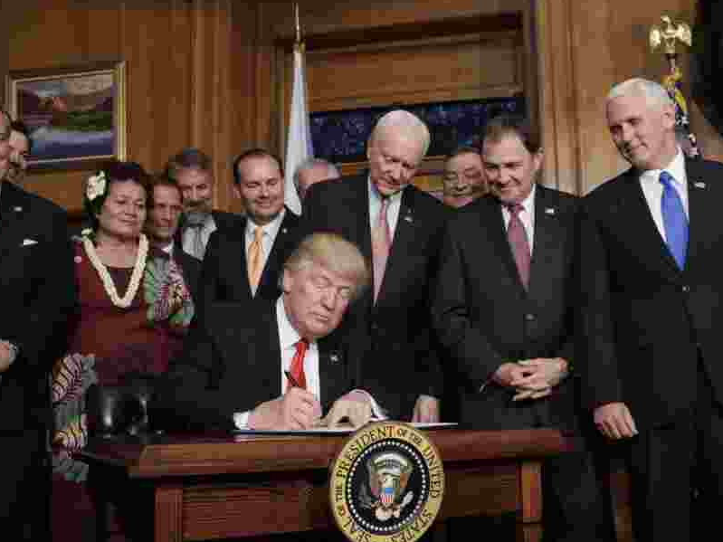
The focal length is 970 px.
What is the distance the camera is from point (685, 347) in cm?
265

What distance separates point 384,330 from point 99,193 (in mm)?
1156

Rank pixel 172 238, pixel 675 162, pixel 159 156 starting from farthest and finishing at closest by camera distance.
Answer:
pixel 159 156
pixel 172 238
pixel 675 162

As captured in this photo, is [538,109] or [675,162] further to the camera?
[538,109]

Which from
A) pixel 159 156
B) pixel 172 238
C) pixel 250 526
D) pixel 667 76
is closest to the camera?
pixel 250 526

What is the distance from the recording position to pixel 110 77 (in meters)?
5.65

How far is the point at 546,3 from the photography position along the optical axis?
5.04 m

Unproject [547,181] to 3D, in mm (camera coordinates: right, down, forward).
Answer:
(958, -460, 4983)

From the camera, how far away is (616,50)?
493cm

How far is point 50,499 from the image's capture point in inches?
124

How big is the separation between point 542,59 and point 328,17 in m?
1.41

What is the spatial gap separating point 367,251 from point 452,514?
1.34m

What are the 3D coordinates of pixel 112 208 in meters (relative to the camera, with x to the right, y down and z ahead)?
(-0.86, -0.22, 3.38)

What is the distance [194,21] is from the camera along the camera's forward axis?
5.49m

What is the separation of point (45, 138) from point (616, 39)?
3273 millimetres

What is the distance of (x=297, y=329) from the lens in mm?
2398

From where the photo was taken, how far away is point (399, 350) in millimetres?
3057

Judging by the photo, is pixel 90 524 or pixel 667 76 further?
pixel 667 76

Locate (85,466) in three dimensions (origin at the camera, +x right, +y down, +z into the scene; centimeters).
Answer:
(-89, 63, 315)

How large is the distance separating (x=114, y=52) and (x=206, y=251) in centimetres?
250

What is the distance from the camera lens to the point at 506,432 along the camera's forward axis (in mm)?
1996

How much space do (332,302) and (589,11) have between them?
3.26 metres

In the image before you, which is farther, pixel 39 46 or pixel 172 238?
pixel 39 46
